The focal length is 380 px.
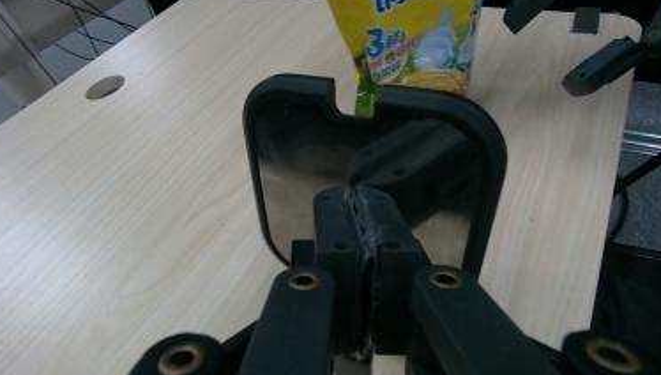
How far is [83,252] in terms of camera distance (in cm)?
28.3

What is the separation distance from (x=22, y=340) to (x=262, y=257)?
164 mm

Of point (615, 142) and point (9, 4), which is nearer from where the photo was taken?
point (615, 142)

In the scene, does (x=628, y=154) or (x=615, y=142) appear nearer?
(x=615, y=142)

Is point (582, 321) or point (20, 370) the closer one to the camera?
point (582, 321)

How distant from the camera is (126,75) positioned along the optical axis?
0.469m

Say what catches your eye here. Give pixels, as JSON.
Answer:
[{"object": "upright black lid", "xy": [373, 167]}]

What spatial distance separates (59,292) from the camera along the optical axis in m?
0.261

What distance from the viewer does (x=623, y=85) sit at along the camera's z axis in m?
0.320

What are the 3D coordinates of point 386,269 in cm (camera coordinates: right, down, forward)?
(1.1, 1.6, 7.7)

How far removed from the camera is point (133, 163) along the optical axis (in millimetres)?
347

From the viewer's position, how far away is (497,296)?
218 mm

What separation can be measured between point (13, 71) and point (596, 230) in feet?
5.734

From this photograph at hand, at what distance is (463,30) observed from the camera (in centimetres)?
26.2

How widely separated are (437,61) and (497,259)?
0.138 metres

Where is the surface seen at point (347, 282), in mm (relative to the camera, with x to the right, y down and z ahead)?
(3, 20, 79)

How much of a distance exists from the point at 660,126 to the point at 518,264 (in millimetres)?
1352

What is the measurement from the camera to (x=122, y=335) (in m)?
0.233
